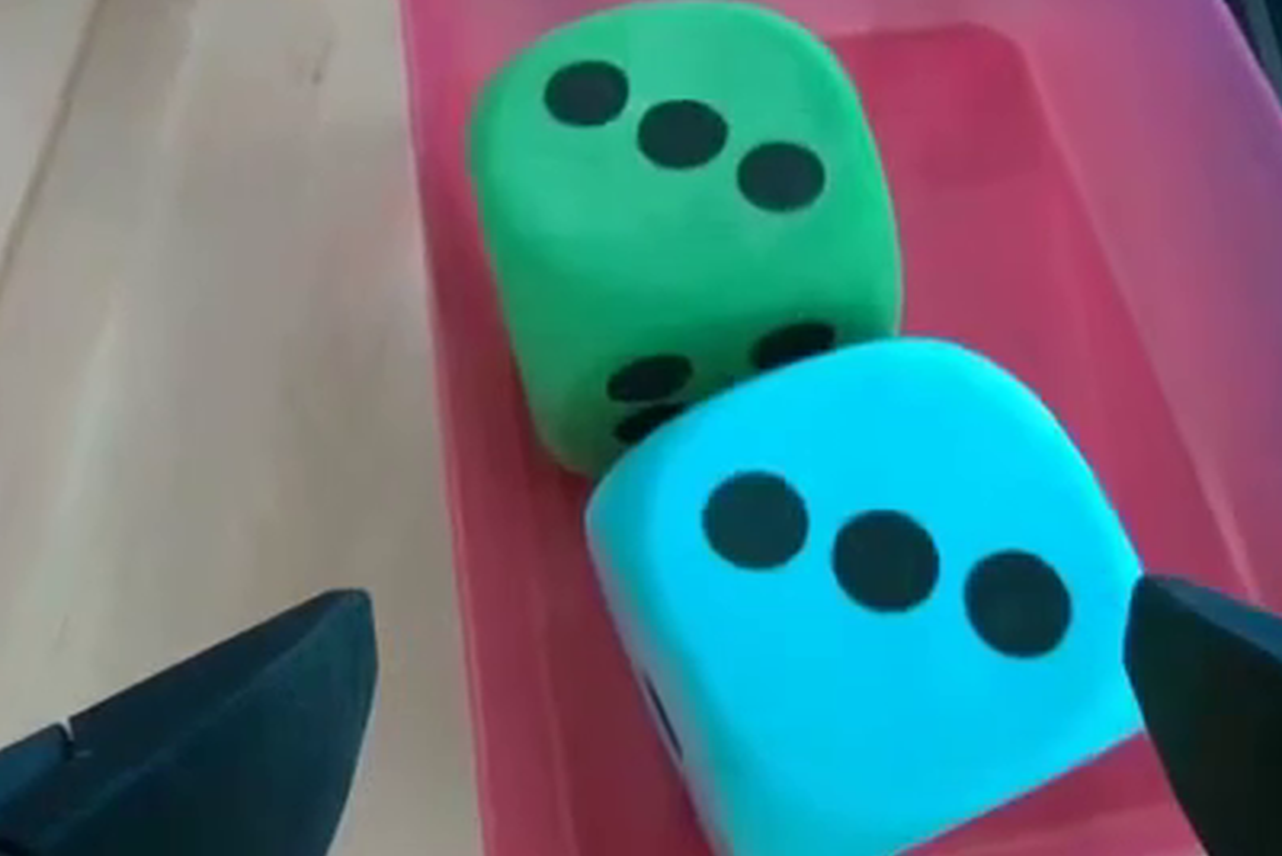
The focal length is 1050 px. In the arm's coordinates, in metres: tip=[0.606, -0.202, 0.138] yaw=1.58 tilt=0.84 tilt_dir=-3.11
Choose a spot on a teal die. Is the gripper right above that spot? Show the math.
Teal die: at (879, 601)
Spot straight below the gripper: (752, 753)
Gap right in the image ~ 0.020 m
Gap up in the image ~ 0.023 m
Image right, in the arm's axes = (cos(yaw), sin(yaw)) = (cos(1.58), sin(1.58)) = (-0.009, 1.000)
Image up, in the arm's axes = (-sin(yaw), cos(yaw)) = (-1.000, -0.009)
Move = gap right * image right + gap up * image up = 0.020 * (-0.009, 1.000) + 0.023 * (-1.000, -0.009) = (-0.023, 0.020) m
New position = tip + move = (0.606, -0.202) + (-0.023, 0.020) = (0.583, -0.182) m
Length of the move = sqrt((-0.023)**2 + 0.020**2) = 0.030 m
Lined up (within 0.02 m)? 0.030 >= 0.02, so no
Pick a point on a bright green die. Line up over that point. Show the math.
Bright green die: at (677, 213)
Spot straight below the gripper: (752, 753)
Gap right in the image ~ -0.011 m
Gap up in the image ~ 0.097 m
Image right, in the arm's axes = (cos(yaw), sin(yaw)) = (cos(1.58), sin(1.58)) = (-0.009, 1.000)
Image up, in the arm's axes = (-sin(yaw), cos(yaw)) = (-1.000, -0.009)
Move = gap right * image right + gap up * image up = -0.011 * (-0.009, 1.000) + 0.097 * (-1.000, -0.009) = (-0.097, -0.012) m
New position = tip + move = (0.606, -0.202) + (-0.097, -0.012) = (0.509, -0.214) m
Length of the move = sqrt((-0.097)**2 + (-0.012)**2) = 0.098 m
Lined up before moving (within 0.02 m)? 0.098 >= 0.02, so no
